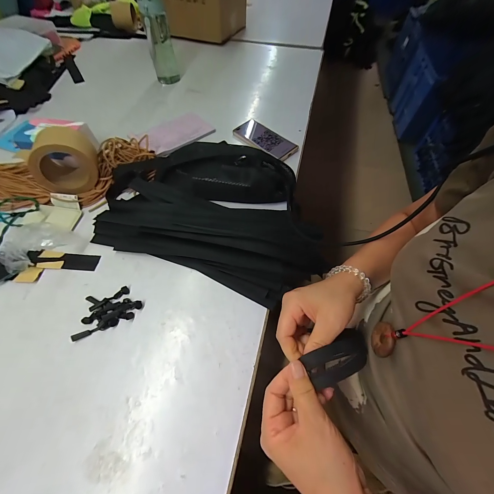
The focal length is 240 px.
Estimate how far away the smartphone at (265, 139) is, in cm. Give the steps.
Edges: (239, 125), (290, 156)
Real size across the line of sight ~ 15.2 cm
Size in pixels = sqrt((290 - 239)**2 + (156 - 125)**2) = 60 px
Depth = focal length * real size / size in pixels = 240 * 15.2 / 60 = 60.8 cm
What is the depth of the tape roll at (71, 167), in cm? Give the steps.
Edges: (26, 160), (98, 160)
Real size across the line of sight ~ 14.8 cm
Size in pixels = 98 - 26 = 72 px
Depth = focal length * real size / size in pixels = 240 * 14.8 / 72 = 49.3 cm
